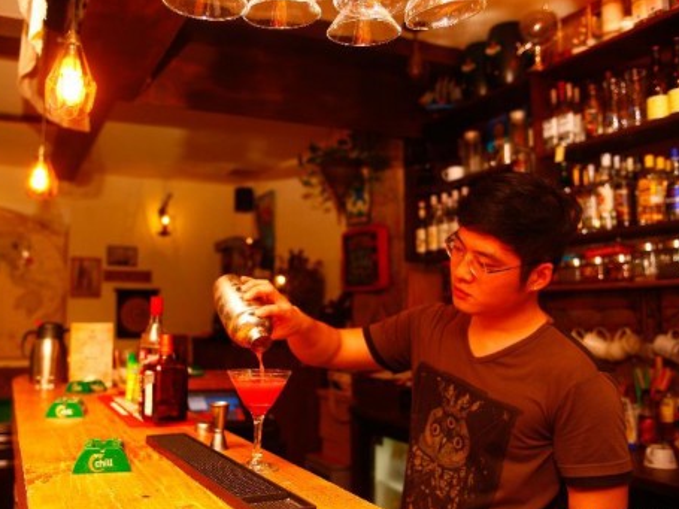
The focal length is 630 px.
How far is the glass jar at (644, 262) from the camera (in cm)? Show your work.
Endpoints: (645, 240), (647, 279)
True size ≈ 16.4 cm
Size in pixels = √((647 - 645)² + (279 - 240)²) = 39 px
Depth = focal length · true size / size in pixels = 630 · 16.4 / 39 = 264.9 cm
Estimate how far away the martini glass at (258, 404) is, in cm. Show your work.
Endpoints: (259, 369), (259, 471)
True size ≈ 23.2 cm
Size in pixels = 471 - 369 = 102 px
Depth = focal length · true size / size in pixels = 630 · 23.2 / 102 = 143.3 cm
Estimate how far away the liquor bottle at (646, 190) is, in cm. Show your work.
Endpoints: (645, 154), (645, 224)
True size ≈ 29.7 cm
Size in pixels = 224 - 154 = 70 px
Depth = focal length · true size / size in pixels = 630 · 29.7 / 70 = 267.3 cm
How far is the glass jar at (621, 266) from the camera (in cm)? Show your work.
Endpoints: (620, 252), (620, 280)
True size ≈ 12.1 cm
Size in pixels = 280 - 252 = 28 px
Depth = focal length · true size / size in pixels = 630 · 12.1 / 28 = 272.2 cm
